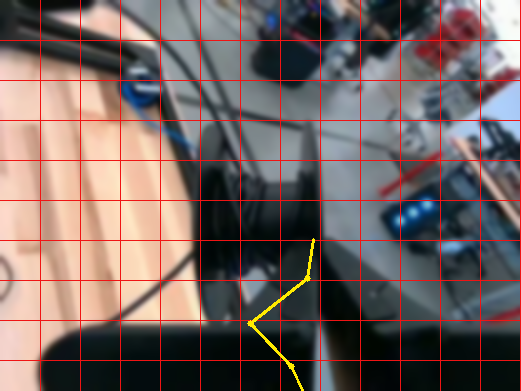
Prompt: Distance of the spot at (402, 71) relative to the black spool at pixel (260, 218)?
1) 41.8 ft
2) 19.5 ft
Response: 2

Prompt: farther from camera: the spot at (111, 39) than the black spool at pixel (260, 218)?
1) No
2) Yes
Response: 2

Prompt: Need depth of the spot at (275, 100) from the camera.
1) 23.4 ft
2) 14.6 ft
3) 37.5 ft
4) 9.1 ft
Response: 4

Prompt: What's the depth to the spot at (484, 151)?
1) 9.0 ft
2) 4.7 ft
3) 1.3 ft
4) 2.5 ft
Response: 1

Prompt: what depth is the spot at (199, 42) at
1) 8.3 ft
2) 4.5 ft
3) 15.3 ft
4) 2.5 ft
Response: 1

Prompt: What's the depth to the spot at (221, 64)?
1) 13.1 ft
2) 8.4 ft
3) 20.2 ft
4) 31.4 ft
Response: 2

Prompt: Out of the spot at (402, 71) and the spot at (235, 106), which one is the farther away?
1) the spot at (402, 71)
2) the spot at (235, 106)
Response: 1

